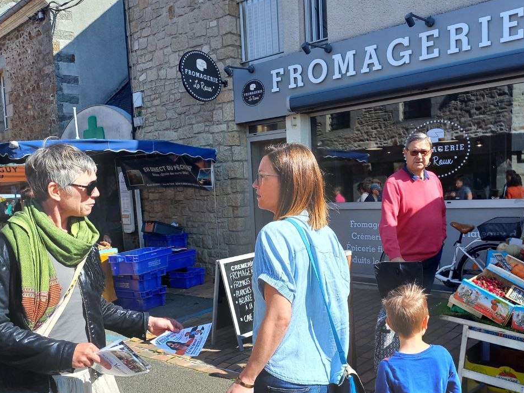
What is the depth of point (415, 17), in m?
6.422
